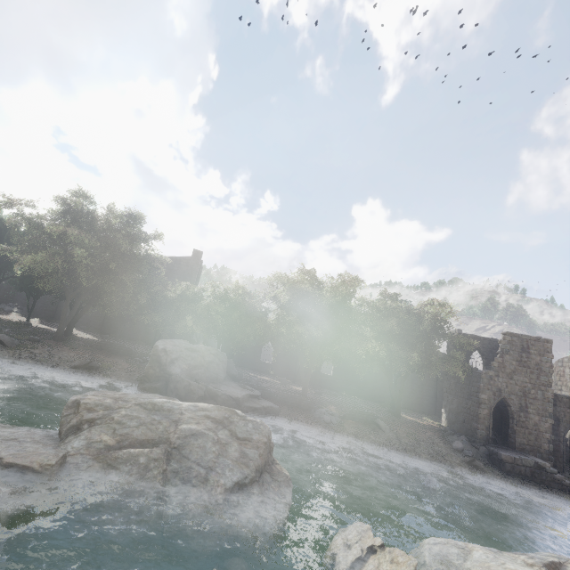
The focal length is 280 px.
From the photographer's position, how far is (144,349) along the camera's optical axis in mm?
29422

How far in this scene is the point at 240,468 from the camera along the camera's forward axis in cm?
998

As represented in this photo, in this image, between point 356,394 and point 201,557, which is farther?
point 356,394

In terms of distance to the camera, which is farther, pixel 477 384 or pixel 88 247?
pixel 477 384

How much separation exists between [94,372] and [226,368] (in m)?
9.06

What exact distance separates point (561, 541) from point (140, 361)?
2788 centimetres

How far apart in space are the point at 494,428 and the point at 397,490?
2056 cm

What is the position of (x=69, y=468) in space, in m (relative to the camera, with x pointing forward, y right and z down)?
(8.41, -6.37, 5.42)

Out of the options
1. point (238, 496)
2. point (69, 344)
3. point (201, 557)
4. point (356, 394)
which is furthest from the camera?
point (356, 394)

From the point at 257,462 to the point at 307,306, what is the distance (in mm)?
14364

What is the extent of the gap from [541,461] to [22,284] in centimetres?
4585

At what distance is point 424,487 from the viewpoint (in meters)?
16.5

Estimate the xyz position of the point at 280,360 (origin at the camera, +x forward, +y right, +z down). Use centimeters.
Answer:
(3869, -54, 1022)

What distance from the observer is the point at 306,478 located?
14867mm

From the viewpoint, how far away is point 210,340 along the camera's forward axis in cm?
5481

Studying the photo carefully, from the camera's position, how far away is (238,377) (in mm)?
24766

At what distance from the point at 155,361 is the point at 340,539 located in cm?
1422

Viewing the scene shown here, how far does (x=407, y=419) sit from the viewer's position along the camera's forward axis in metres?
27.0

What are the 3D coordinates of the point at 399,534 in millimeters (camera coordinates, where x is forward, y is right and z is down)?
(11914, 4784, 10443)

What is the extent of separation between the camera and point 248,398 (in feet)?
67.6

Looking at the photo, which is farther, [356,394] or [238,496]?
[356,394]

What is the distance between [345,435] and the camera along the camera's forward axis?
67.3 ft

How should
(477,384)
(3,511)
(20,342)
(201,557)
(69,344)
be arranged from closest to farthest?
(3,511), (201,557), (20,342), (69,344), (477,384)
